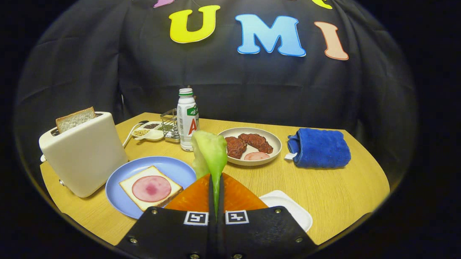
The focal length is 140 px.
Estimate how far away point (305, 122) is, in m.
0.599
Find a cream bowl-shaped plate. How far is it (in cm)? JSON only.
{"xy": [277, 142], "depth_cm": 39.1}
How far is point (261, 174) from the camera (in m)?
0.298
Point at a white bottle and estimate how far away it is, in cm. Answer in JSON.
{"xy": [186, 119], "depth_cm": 37.4}
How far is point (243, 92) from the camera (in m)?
0.652
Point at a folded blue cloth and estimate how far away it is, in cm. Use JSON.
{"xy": [319, 148], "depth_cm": 27.6}
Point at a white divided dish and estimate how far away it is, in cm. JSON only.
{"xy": [148, 129], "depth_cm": 51.3}
